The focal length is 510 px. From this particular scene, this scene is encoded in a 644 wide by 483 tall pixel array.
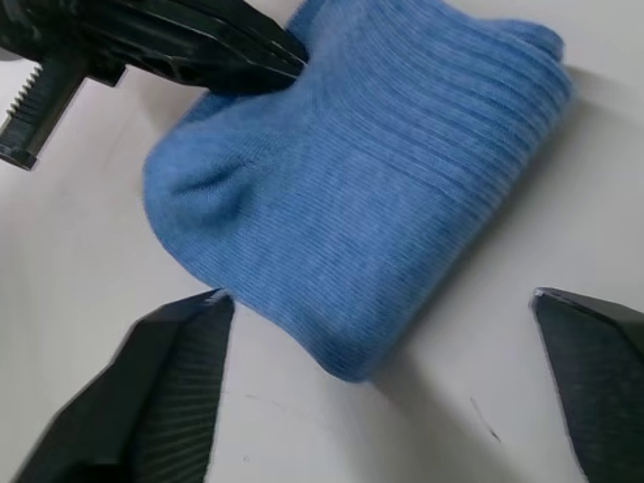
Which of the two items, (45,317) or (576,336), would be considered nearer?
(576,336)

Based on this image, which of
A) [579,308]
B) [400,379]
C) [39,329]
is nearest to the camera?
[579,308]

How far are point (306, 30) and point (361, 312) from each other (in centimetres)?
10.1

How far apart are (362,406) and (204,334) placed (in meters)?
0.050

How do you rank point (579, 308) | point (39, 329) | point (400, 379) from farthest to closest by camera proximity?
1. point (39, 329)
2. point (400, 379)
3. point (579, 308)

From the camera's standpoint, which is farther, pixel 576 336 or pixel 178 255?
pixel 178 255

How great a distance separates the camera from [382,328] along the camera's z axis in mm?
111

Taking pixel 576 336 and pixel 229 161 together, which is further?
pixel 229 161

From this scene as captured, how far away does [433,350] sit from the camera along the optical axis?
0.376 ft

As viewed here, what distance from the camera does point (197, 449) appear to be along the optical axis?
0.082 m

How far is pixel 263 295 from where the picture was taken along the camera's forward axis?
0.419 feet

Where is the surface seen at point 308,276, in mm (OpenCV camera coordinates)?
(-3, 8, 121)

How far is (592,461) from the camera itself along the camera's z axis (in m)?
0.080

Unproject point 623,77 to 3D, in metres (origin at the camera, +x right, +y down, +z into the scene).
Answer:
(0.066, -0.036, 0.109)

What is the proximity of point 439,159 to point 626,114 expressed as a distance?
4.1 centimetres

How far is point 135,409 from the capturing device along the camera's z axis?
6.4cm

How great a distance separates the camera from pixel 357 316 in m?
0.111

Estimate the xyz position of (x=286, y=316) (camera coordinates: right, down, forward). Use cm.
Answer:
(-0.8, 1.8, 12.1)

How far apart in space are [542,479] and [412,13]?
11.0 centimetres

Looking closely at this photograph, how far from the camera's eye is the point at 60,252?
0.239 m

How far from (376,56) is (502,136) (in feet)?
0.145

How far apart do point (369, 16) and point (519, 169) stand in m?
0.063

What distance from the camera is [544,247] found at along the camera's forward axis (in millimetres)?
106
